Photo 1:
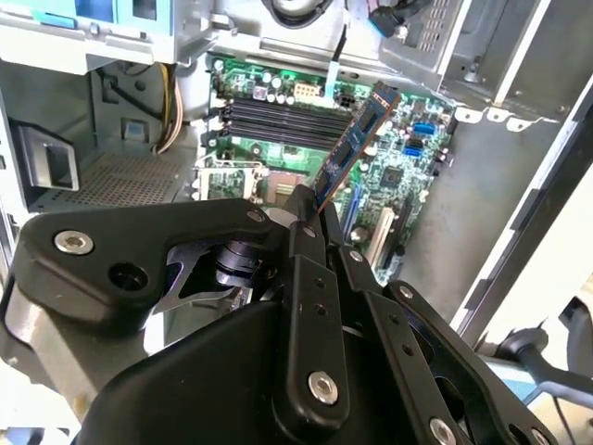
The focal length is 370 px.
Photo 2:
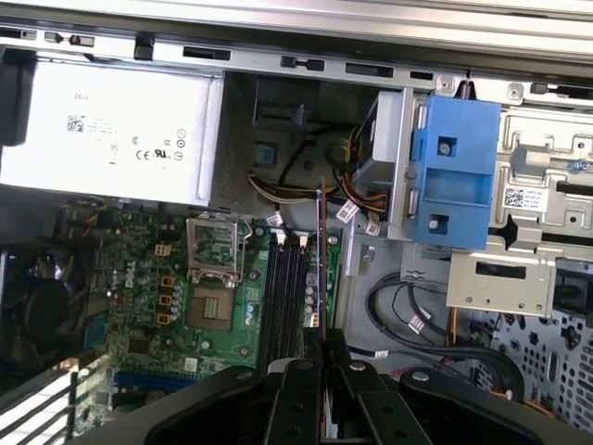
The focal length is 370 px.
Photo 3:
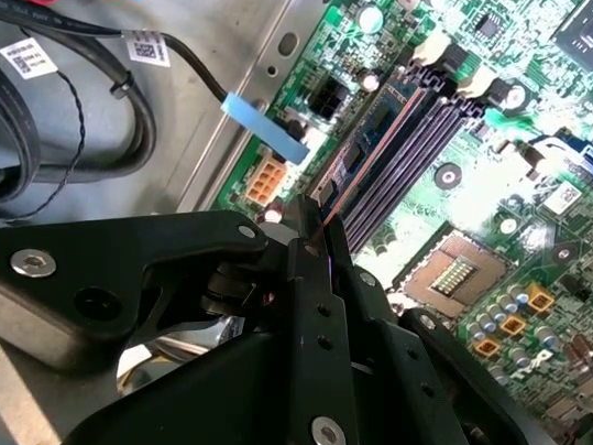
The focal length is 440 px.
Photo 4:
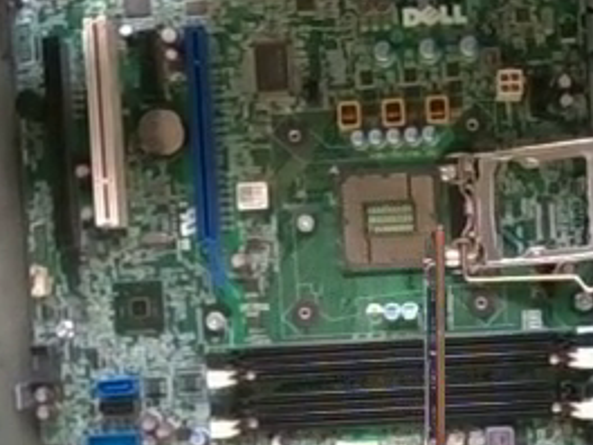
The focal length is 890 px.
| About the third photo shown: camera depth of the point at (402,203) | 0.195 meters. |
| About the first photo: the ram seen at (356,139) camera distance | 0.132 meters. |
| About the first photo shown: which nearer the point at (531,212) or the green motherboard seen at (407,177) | The point at (531,212). |
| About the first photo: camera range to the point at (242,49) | 0.326 meters. |
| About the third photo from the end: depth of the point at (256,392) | 0.103 meters. |
